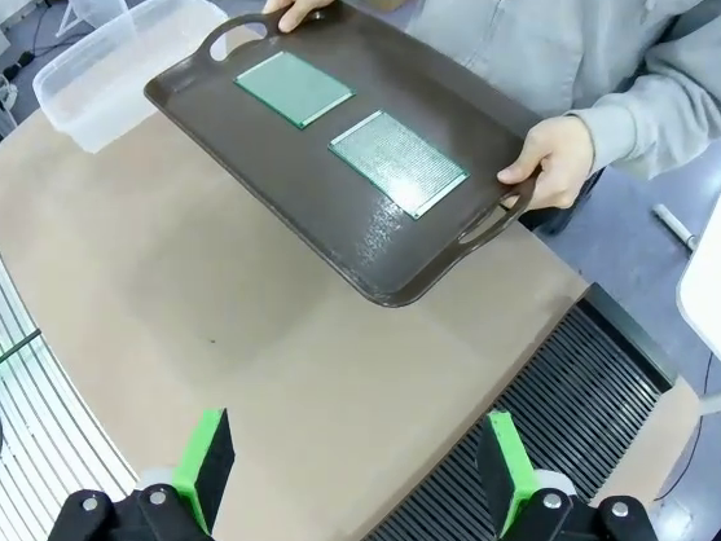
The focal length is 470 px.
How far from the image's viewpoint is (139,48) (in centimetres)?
73.4

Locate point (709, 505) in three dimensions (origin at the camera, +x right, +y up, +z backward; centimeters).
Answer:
(129.8, -83.9, -119.1)

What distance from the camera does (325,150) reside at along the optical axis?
1.460 ft

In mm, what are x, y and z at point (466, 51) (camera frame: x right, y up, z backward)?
(137, 284, -543)

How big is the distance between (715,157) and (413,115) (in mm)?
2277

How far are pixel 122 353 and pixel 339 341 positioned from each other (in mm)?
284

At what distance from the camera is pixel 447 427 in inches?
20.49

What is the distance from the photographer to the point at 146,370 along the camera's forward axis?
1.747ft

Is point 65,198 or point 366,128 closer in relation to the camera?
point 366,128

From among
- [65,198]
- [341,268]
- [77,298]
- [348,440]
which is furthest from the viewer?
[65,198]

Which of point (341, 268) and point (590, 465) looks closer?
point (341, 268)

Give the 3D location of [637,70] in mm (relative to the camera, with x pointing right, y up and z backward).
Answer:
(351, 257, -477)

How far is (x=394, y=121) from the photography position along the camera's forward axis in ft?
1.53

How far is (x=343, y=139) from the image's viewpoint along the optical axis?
0.45m

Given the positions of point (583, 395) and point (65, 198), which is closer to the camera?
point (583, 395)

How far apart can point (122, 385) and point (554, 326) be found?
1.847 feet

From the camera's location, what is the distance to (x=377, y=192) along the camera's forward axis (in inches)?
16.70

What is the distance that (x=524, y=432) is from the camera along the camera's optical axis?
500 millimetres

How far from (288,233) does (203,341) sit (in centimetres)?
18.0

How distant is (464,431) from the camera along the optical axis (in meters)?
0.52

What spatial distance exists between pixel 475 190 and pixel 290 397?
1.027 ft

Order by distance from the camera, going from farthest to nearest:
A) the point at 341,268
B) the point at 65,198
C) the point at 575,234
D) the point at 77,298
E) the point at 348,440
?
the point at 575,234 → the point at 65,198 → the point at 77,298 → the point at 348,440 → the point at 341,268

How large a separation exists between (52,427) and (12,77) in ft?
7.37
